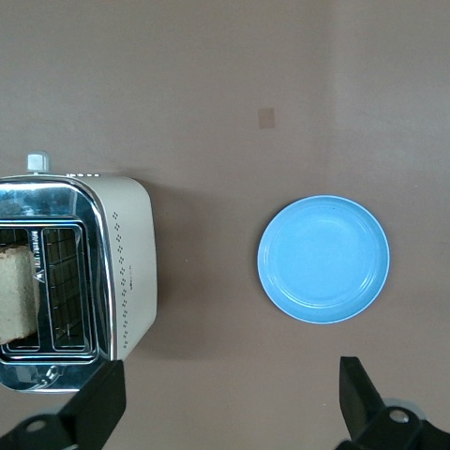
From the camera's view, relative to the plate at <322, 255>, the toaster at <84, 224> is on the left.
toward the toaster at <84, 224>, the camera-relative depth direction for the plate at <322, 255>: closer
